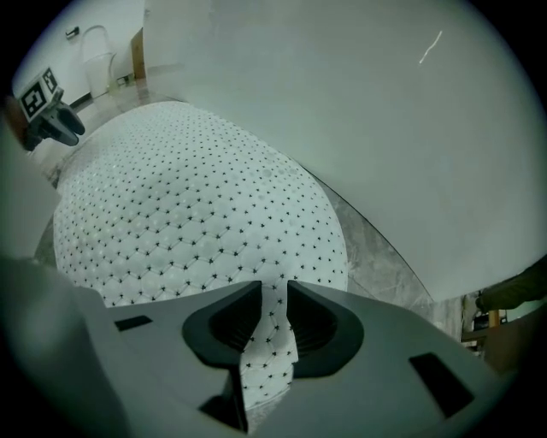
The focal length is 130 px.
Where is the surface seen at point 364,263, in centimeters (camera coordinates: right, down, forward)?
(14.3, 7.6, 16.7)

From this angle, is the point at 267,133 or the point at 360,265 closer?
the point at 360,265

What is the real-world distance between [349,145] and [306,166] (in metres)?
0.081

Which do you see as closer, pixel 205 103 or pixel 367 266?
pixel 367 266

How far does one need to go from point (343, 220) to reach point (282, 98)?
0.216 m

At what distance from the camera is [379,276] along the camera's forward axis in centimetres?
16.3

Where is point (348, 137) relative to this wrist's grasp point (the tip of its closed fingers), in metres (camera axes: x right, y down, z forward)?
(0.114, -0.160, 0.042)

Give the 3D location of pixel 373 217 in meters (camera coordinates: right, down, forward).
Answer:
(0.182, 0.006, 0.196)

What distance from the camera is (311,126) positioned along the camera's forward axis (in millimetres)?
168

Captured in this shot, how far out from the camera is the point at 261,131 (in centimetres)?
22.2

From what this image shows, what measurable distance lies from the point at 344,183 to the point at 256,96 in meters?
0.213

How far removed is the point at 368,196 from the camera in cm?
18.1

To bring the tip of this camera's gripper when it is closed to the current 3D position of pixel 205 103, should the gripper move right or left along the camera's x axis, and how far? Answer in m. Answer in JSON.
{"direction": "left", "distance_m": 0.153}

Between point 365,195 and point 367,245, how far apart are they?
82 millimetres

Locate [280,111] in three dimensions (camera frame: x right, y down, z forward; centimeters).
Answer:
(1.6, -16.7, 17.8)

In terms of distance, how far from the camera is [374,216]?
0.636 feet

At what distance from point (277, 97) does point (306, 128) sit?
6.9 cm

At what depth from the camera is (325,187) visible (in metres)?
0.219

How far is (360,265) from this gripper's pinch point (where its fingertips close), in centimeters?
15.3

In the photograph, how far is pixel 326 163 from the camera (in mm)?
195

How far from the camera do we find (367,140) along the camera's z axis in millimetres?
135

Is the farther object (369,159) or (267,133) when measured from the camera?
(267,133)

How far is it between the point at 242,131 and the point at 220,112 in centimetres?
9.2

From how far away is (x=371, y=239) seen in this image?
192 millimetres
